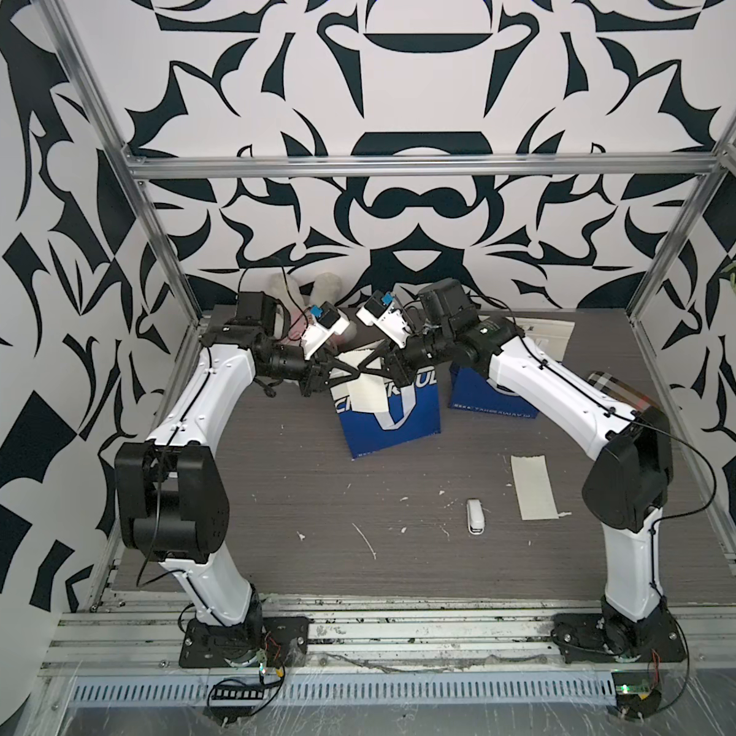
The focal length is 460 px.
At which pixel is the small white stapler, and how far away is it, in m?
(476, 523), 0.847 m
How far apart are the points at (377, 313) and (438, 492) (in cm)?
40.5
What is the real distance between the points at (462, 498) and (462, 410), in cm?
19.5
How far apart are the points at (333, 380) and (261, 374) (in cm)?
12.0
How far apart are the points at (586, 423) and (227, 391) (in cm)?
42.8
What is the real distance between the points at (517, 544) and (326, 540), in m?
0.353
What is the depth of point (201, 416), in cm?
51.6
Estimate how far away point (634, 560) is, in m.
0.588
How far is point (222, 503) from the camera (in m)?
0.516
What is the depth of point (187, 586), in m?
0.551
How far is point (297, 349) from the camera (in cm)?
75.2
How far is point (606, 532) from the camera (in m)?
0.605
